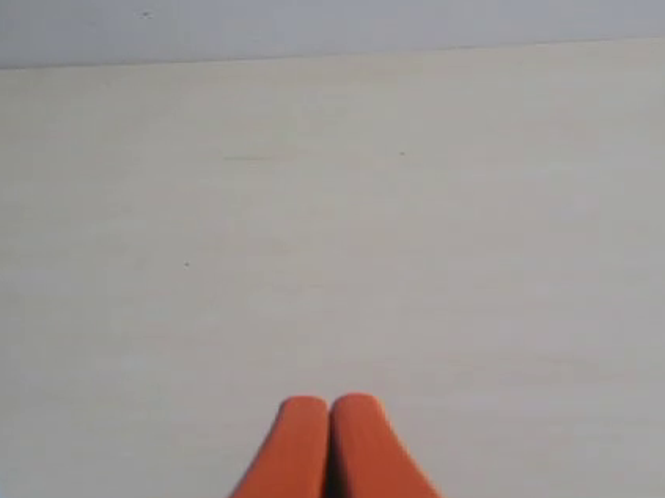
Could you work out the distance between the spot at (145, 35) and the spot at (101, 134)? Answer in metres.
0.112 m

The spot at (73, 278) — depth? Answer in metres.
0.463 m

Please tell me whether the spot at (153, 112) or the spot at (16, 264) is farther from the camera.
The spot at (153, 112)

